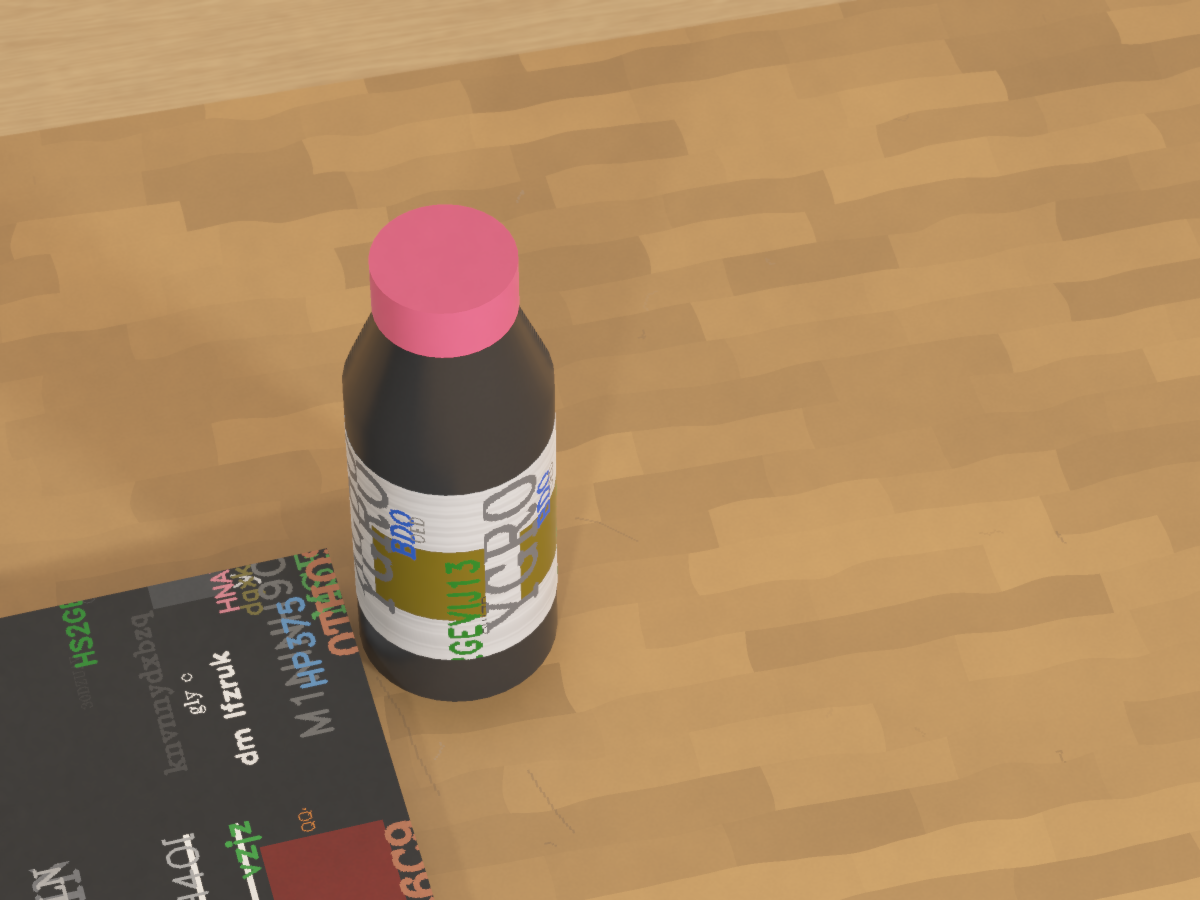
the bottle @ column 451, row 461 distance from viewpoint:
0.844 m
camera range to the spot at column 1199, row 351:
0.972 m
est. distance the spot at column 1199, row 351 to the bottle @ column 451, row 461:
0.215 m
